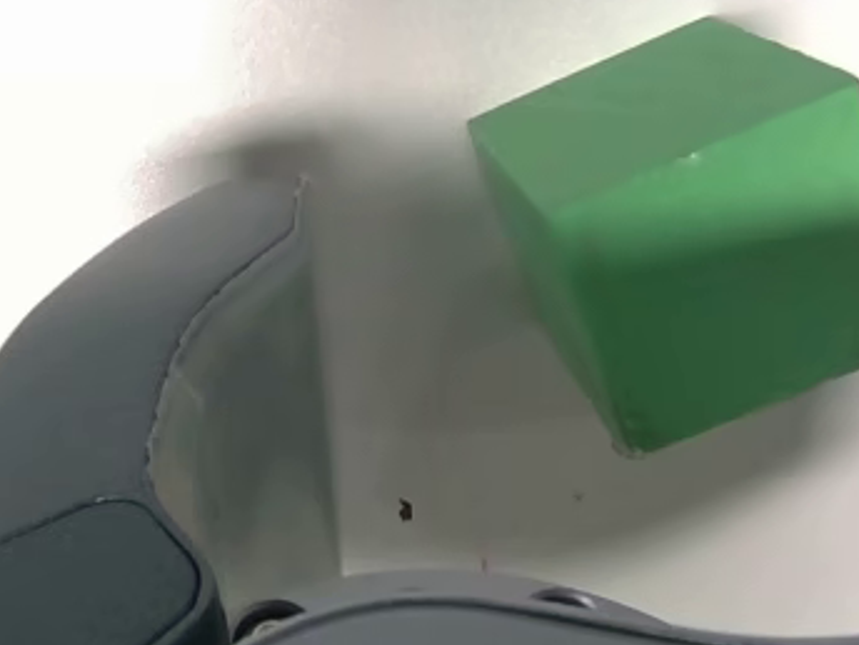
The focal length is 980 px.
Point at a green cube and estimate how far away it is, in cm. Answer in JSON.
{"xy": [687, 188], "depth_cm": 11.5}
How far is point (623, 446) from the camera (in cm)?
13.0
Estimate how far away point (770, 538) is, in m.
0.192
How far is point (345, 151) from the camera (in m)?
0.150
